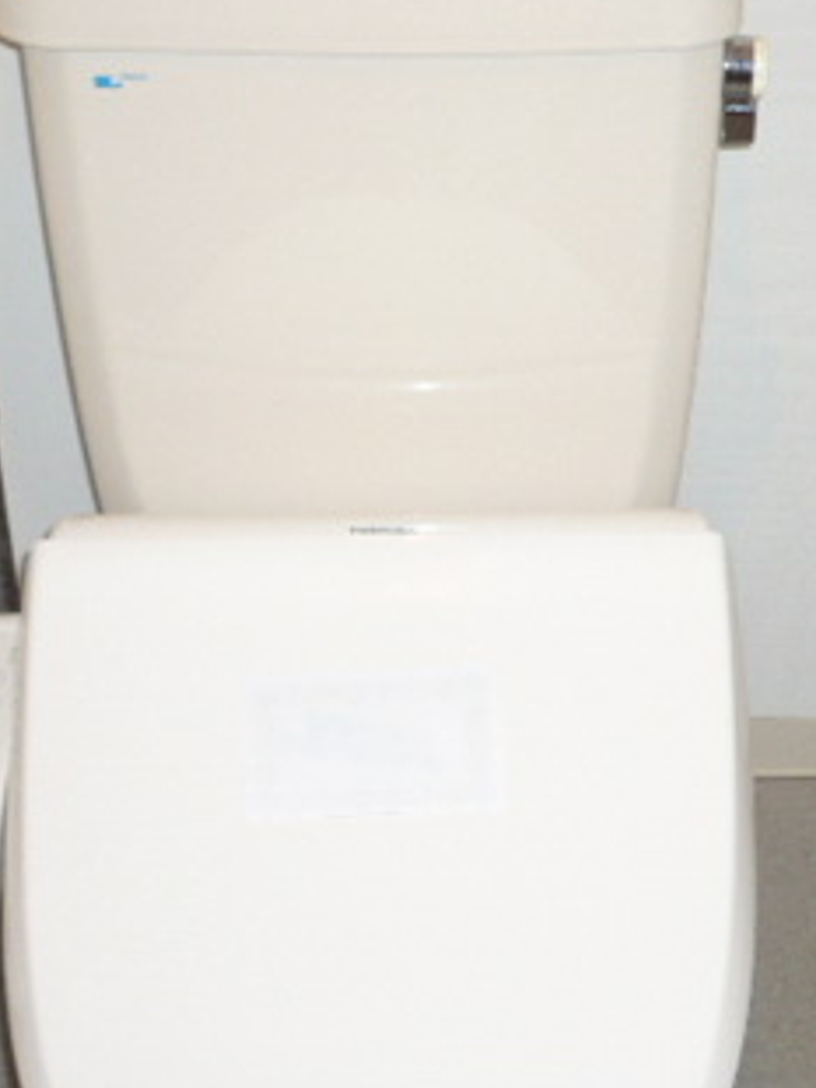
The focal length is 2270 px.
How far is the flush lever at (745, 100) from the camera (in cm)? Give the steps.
Edges: (744, 35), (741, 150)
True size ≈ 7.1 cm
Size in pixels = sqrt((744 - 741)^2 + (150 - 35)^2) = 115 px
Depth = focal length * true size / size in pixels = 2270 * 7.1 / 115 = 140.1 cm
